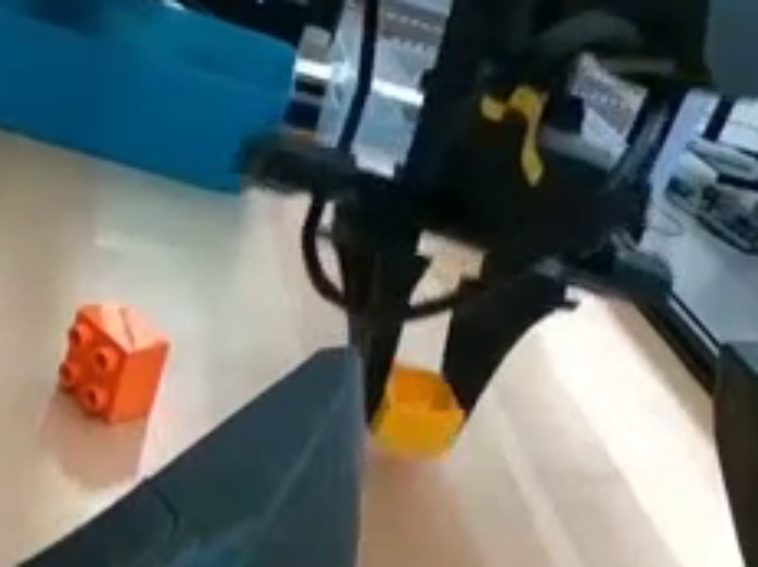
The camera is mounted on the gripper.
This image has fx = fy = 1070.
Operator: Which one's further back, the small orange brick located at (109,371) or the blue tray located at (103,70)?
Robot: The blue tray.
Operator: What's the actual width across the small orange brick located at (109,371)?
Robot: 33 millimeters.
